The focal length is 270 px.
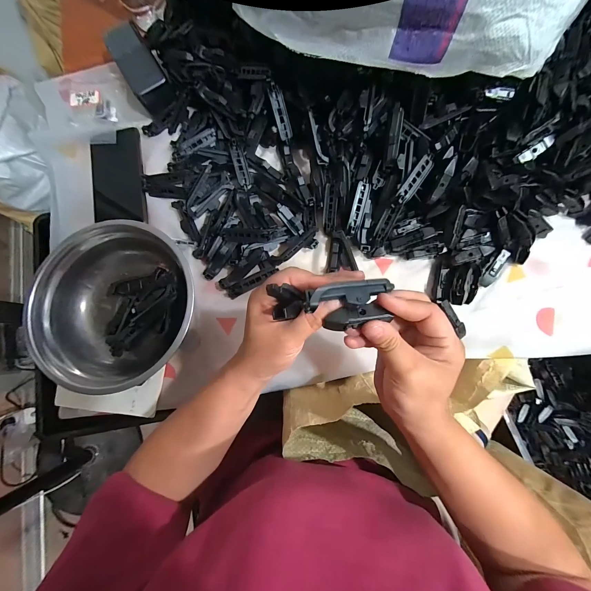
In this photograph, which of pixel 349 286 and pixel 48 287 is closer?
pixel 349 286

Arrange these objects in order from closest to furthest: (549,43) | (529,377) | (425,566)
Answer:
(425,566) < (549,43) < (529,377)

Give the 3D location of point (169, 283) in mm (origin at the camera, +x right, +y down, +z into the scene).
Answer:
(-164, -16, 349)

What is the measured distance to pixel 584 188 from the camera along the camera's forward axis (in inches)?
13.16

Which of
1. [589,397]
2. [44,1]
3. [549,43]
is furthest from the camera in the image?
[589,397]

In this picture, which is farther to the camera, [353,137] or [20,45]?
[20,45]

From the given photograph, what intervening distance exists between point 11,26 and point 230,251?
3.242 feet

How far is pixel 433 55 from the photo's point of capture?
263 millimetres

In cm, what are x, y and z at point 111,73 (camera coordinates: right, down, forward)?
(-30.3, -36.4, 43.9)

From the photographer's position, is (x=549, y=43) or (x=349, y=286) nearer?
(x=349, y=286)

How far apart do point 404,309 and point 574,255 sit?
334 millimetres

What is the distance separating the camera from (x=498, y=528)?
0.750 ft

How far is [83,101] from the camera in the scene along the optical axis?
0.41m

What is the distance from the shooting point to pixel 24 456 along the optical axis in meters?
0.88

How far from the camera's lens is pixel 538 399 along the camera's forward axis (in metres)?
0.68

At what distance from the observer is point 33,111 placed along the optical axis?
782 mm

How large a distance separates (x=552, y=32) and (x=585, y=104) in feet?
0.40

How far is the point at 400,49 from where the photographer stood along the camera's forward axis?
26.7 centimetres

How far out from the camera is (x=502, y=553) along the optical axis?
23.1cm

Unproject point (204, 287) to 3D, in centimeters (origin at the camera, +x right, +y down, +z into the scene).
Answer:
(-12.8, -1.1, 37.5)

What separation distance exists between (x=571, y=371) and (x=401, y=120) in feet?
2.58

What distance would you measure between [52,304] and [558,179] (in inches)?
25.74

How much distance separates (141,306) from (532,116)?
53.7 cm
